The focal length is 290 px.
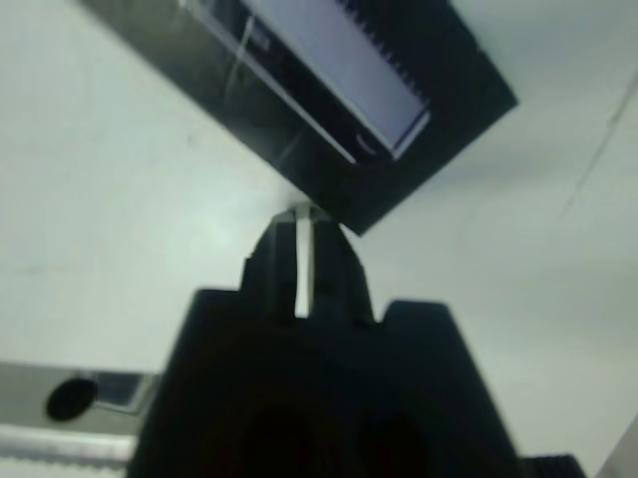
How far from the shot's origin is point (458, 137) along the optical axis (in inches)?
4.00

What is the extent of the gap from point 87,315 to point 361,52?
175mm

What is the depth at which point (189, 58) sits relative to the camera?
0.089 meters

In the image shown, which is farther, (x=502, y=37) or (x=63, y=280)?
(x=63, y=280)

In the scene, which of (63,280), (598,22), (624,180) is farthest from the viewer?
(63,280)

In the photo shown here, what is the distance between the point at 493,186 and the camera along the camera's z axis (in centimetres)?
11.2

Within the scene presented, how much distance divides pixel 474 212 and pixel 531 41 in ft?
0.191

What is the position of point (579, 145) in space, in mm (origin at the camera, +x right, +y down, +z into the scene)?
(98, -34, 103)

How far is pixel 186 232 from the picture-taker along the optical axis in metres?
0.124

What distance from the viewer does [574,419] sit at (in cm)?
21.6

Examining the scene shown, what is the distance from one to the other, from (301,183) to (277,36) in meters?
0.046

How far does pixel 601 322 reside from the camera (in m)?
0.154

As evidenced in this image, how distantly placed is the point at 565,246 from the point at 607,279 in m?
0.037

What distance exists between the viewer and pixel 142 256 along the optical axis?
13.1 cm

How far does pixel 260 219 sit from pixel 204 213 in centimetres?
2.3

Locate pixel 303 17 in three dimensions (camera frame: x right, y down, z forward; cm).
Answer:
(0.0, -6.3, 8.3)

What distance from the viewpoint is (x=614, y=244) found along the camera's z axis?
0.415 ft

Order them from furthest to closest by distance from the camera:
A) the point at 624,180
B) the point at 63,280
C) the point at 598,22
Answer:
the point at 63,280 → the point at 624,180 → the point at 598,22

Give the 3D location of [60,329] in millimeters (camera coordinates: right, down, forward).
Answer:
(-134, 49, 159)

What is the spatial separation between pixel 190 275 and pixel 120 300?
0.042m

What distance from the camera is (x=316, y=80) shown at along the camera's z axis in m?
0.092

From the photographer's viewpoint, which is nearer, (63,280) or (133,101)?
(133,101)

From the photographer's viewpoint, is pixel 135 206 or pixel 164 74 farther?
pixel 135 206
